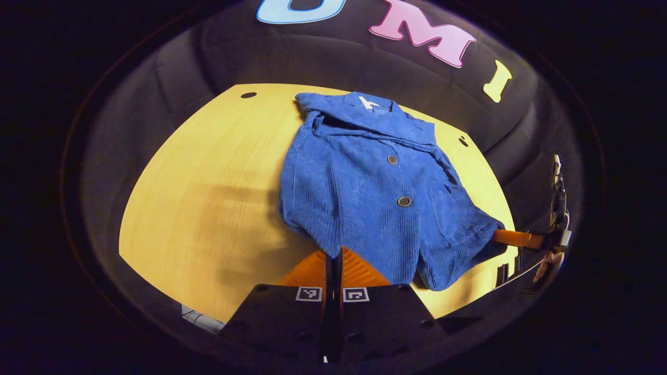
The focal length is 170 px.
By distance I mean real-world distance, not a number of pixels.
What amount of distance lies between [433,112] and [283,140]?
0.627 m

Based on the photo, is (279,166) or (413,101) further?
(413,101)

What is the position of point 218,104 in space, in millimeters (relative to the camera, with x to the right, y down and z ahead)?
(-380, -329, 382)

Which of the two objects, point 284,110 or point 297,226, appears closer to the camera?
point 297,226

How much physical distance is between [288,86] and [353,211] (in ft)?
1.921

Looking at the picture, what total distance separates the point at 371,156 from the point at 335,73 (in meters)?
0.441

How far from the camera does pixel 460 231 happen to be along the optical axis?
0.229m

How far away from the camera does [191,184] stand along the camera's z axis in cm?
21.6

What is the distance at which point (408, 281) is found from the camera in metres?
0.161

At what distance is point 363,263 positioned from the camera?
115 mm

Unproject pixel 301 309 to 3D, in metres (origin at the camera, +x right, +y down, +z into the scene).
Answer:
(-0.015, 0.064, 0.060)

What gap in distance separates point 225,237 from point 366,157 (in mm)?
270

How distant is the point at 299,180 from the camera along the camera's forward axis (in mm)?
230

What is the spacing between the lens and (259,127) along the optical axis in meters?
0.326

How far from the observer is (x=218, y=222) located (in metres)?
0.193

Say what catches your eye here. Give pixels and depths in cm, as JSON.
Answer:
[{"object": "desk", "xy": [208, 198], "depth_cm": 21.0}, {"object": "blue garment", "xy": [365, 192], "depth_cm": 25.0}]

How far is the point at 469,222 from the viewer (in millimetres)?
241

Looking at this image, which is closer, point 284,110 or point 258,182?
point 258,182
